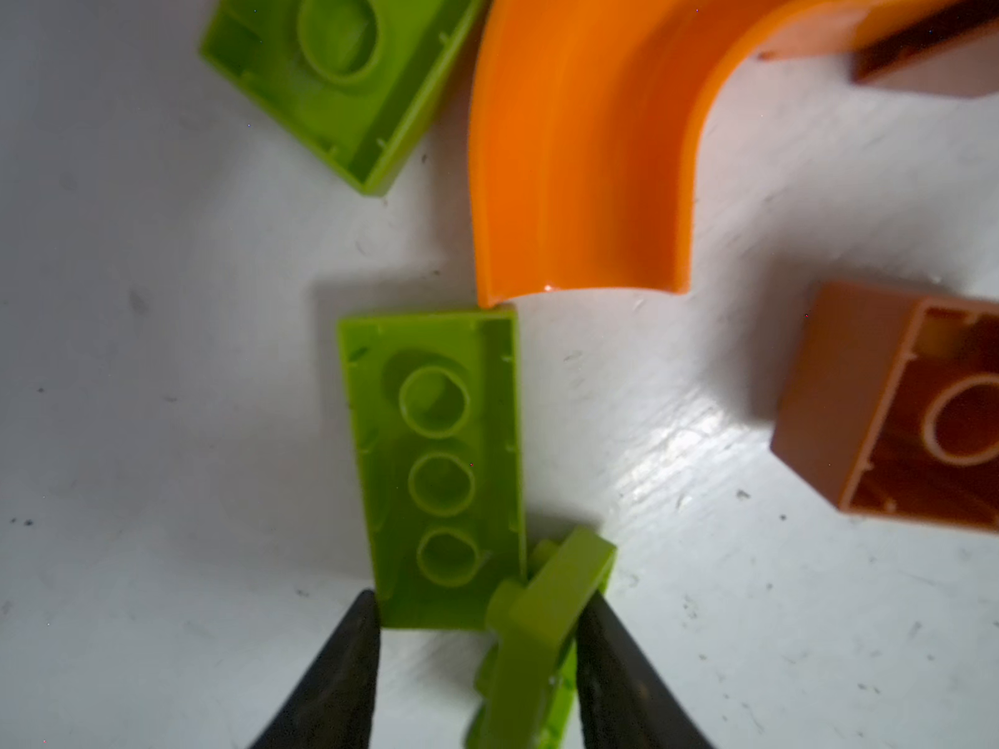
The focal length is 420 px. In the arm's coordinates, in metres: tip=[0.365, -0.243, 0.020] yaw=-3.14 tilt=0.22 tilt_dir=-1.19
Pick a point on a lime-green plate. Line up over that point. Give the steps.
Lime-green plate: pixel (541, 635)
Spot straight below the gripper: (473, 609)
Offset right in the picture ≈ 0.013 m
Offset up in the picture ≈ 0.012 m (measured in the arm's xy plane; from this camera angle, the point appears below the landing spot)
Picture right, in the arm's axes = (cos(yaw), sin(yaw)) = (cos(-3.14), sin(-3.14)) = (-1.000, -0.002)
Picture up, in the arm's axes = (-sin(yaw), cos(yaw)) = (0.002, -1.000)
Move = offset right × picture right + offset up × picture up = 0.013 × (-1.000, -0.002) + 0.012 × (0.002, -1.000) = (-0.013, -0.012) m
Goal = tip + move = (0.365, -0.243) + (-0.013, -0.012) = (0.352, -0.255) m
Distance to move = √((-0.013)² + (-0.012)²) = 0.018 m
Lined up to begin with (within 0.02 m)? 0.018 < 0.02, so yes
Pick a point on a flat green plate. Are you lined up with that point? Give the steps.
Flat green plate: pixel (436, 466)
Spot straight below the gripper: (473, 609)
Offset right in the picture ≈ -0.007 m
Offset up in the picture ≈ 0.034 m
Picture right, in the arm's axes = (cos(yaw), sin(yaw)) = (cos(-3.14), sin(-3.14)) = (-1.000, -0.002)
Picture up, in the arm's axes = (-sin(yaw), cos(yaw)) = (0.002, -1.000)
Move = offset right × picture right + offset up × picture up = -0.007 × (-1.000, -0.002) + 0.034 × (0.002, -1.000) = (0.007, -0.034) m
Goal = tip + move = (0.365, -0.243) + (0.007, -0.034) = (0.372, -0.277) m
Distance to move = √(0.007² + (-0.034)²) = 0.035 m
Lined up (within 0.02 m)? 0.035 ≥ 0.02, so no
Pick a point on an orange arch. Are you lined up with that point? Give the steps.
Orange arch: pixel (578, 161)
Spot straight below the gripper: (473, 609)
Offset right in the picture ≈ 0.017 m
Offset up in the picture ≈ 0.085 m
Picture right, in the arm's axes = (cos(yaw), sin(yaw)) = (cos(-3.14), sin(-3.14)) = (-1.000, -0.002)
Picture up, in the arm's axes = (-sin(yaw), cos(yaw)) = (0.002, -1.000)
Move = offset right × picture right + offset up × picture up = 0.017 × (-1.000, -0.002) + 0.085 × (0.002, -1.000) = (-0.017, -0.085) m
Goal = tip + move = (0.365, -0.243) + (-0.017, -0.085) = (0.348, -0.328) m
Distance to move = √((-0.017)² + (-0.085)²) = 0.087 m
Lined up (within 0.02 m)? 0.087 ≥ 0.02, so no
